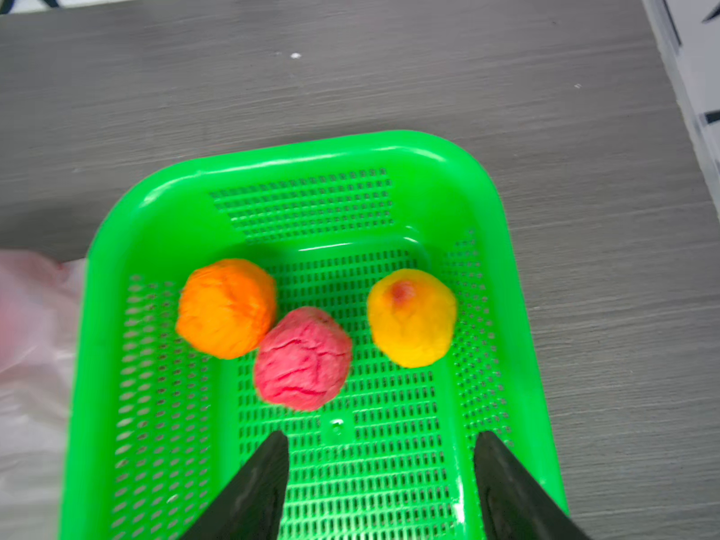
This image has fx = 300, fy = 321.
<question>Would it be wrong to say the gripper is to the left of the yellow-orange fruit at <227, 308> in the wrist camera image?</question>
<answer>Yes.</answer>
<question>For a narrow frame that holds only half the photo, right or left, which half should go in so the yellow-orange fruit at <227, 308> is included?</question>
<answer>Left.</answer>
